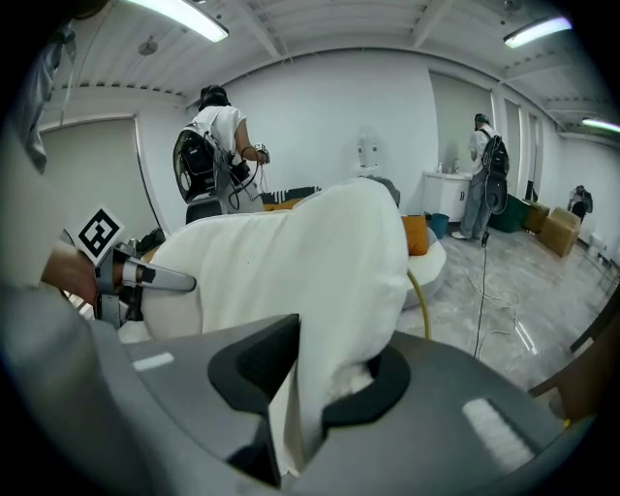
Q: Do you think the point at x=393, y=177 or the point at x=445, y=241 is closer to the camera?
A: The point at x=445, y=241
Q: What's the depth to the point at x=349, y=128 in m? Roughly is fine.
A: About 1.7m
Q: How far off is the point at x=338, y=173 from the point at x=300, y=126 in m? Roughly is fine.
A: About 0.9m
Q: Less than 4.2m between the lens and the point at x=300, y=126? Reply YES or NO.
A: YES
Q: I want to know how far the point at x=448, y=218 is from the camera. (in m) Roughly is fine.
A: About 1.4m
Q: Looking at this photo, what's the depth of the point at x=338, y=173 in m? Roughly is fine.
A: About 2.0m
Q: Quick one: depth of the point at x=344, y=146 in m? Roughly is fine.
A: About 1.8m
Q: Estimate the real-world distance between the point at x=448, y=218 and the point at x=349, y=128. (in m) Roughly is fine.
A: About 1.8m
